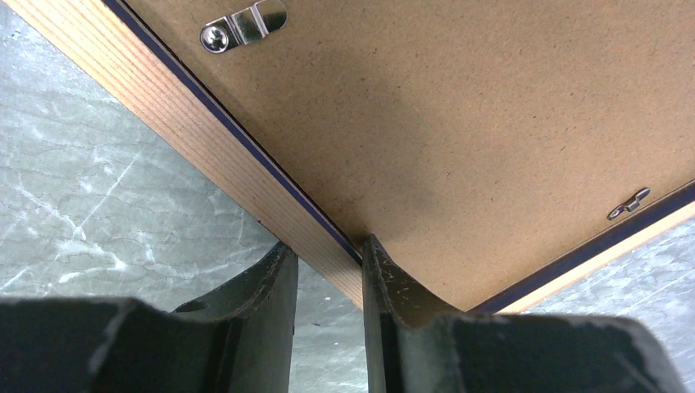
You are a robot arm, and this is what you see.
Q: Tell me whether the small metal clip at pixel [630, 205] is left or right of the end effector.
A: right
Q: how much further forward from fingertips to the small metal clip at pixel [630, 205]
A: 3.2cm
